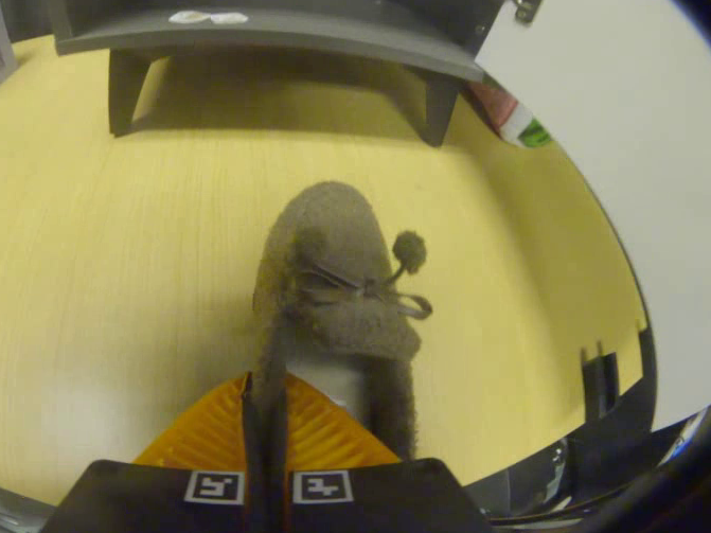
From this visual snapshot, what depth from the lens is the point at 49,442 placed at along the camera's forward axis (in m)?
0.12

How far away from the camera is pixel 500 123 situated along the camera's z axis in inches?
16.73

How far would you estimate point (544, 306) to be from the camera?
294 millimetres

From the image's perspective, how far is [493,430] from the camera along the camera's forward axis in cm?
22.1

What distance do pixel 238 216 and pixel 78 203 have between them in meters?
0.13

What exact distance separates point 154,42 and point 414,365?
1.010 ft

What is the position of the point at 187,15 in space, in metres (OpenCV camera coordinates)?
(-0.108, -0.213, 0.167)

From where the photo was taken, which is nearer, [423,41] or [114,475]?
[114,475]

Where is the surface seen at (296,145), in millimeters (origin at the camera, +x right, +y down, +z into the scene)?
(-50, -126, 295)

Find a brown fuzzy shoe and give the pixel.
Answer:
(338, 276)

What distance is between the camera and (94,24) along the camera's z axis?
13.9 cm

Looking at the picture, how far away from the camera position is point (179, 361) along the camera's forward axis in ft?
0.59

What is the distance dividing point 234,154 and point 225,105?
0.09 meters

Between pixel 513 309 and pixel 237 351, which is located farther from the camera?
pixel 513 309

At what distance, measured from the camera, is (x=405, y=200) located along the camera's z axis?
0.30 meters

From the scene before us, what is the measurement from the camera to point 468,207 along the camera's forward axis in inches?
12.82

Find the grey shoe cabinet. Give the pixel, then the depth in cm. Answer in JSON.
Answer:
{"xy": [272, 28], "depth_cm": 17.9}

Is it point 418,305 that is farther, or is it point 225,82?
point 225,82

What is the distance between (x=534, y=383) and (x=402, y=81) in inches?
17.62

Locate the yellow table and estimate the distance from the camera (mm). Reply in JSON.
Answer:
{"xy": [9, 276], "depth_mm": 156}
